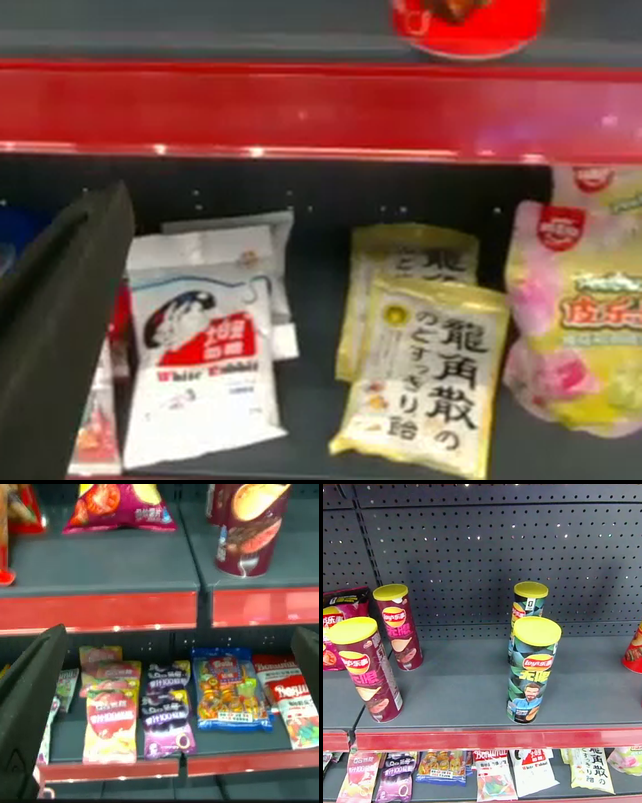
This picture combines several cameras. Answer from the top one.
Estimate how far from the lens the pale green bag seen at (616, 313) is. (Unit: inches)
Roughly 22.0 in.
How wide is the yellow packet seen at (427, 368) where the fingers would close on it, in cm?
Roughly 11.6 cm.
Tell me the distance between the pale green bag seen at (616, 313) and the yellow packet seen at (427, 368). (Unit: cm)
Roughly 17.0 cm.
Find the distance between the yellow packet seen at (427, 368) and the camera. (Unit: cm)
Roughly 64.5 cm.
